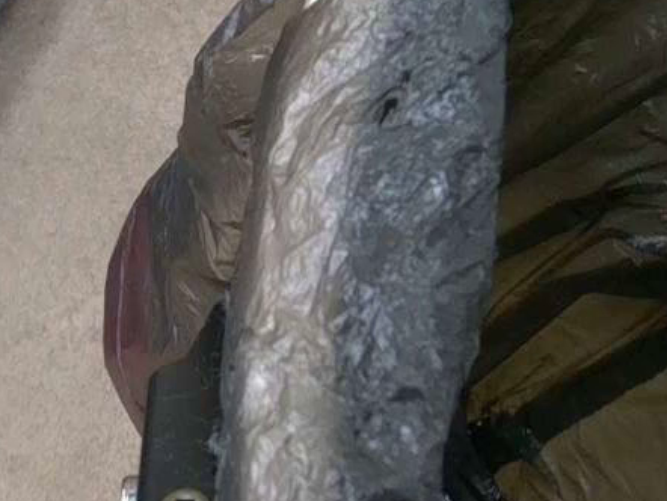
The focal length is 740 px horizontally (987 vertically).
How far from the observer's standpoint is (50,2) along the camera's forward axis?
84.2cm

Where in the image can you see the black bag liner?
[367, 341]

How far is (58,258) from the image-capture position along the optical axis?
641 millimetres

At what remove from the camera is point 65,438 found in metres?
0.547

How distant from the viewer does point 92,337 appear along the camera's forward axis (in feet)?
1.963
